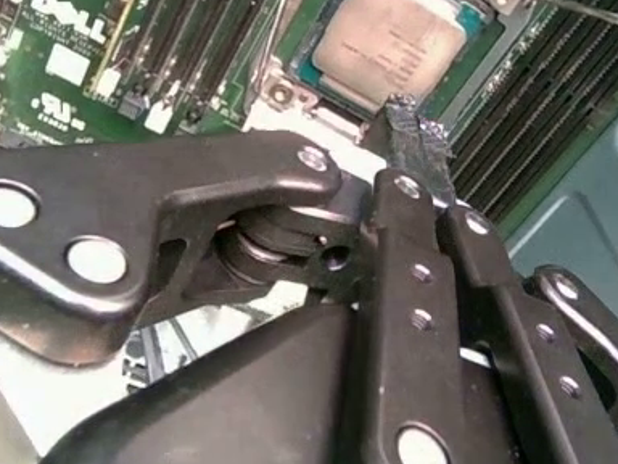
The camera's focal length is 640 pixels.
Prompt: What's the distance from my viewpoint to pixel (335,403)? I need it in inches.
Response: Along the camera's viewing axis, pixel (335,403) is 2.8 in out.

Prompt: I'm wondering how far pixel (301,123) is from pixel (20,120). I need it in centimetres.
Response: In the real scene, pixel (20,120) and pixel (301,123) are separated by 10.9 cm, point to point.

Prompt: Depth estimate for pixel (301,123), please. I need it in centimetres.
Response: The distance between the lens and pixel (301,123) is 23.3 cm.

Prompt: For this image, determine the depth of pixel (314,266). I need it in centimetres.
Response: Pixel (314,266) sits 11.4 cm from the camera.

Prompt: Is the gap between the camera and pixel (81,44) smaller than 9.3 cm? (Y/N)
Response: N.

